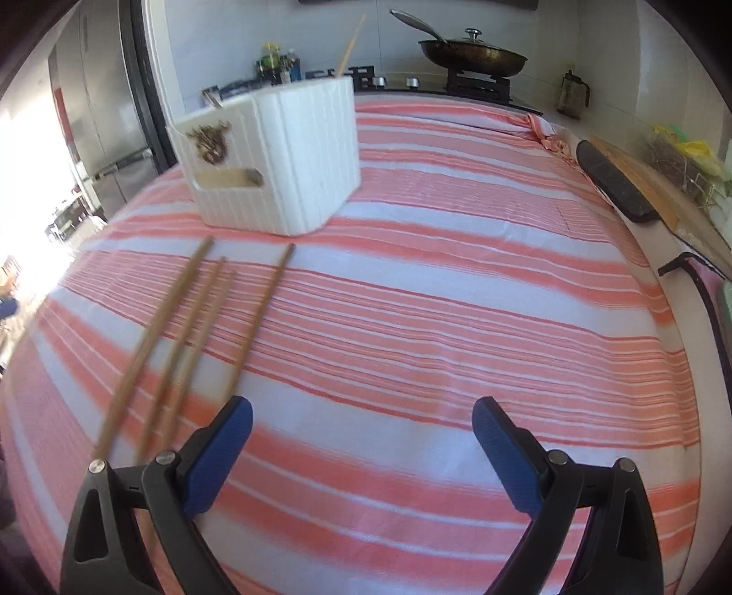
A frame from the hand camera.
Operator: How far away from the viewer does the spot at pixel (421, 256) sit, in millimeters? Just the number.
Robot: 201
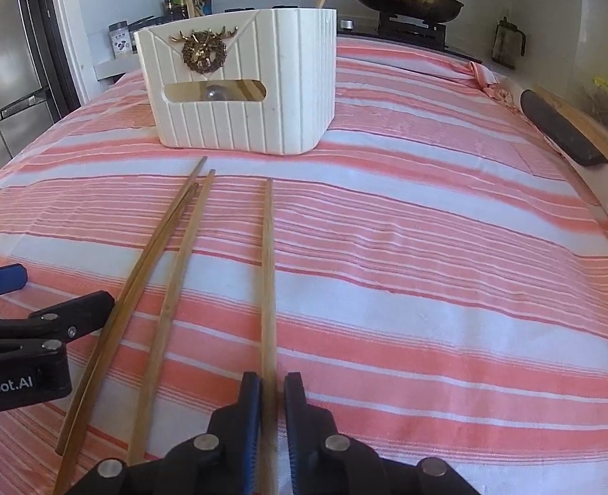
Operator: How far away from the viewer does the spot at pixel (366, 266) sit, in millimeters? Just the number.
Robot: 169
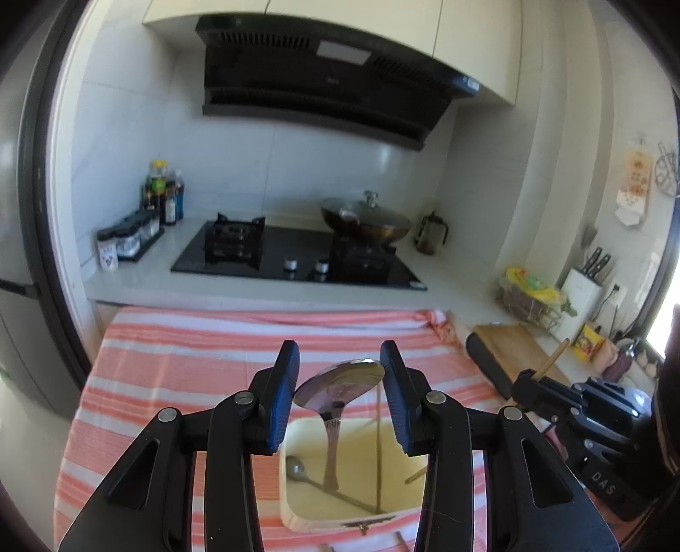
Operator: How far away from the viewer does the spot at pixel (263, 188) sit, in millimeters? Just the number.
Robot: 998
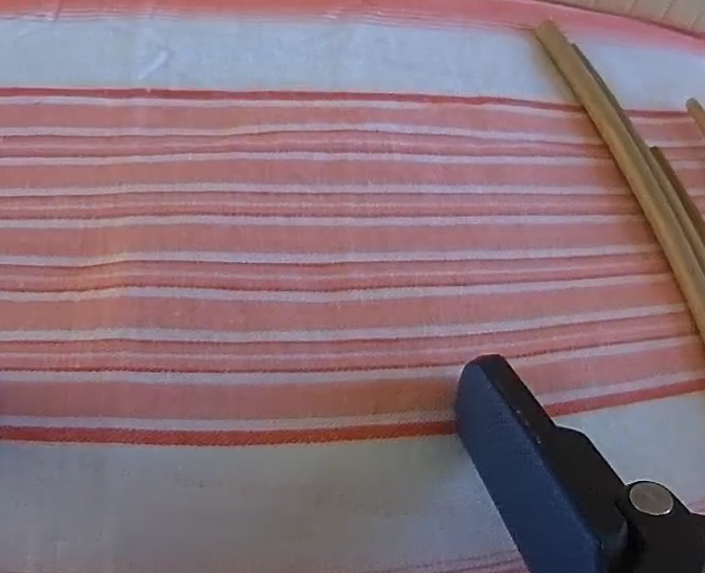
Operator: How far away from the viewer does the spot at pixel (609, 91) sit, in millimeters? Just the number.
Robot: 171
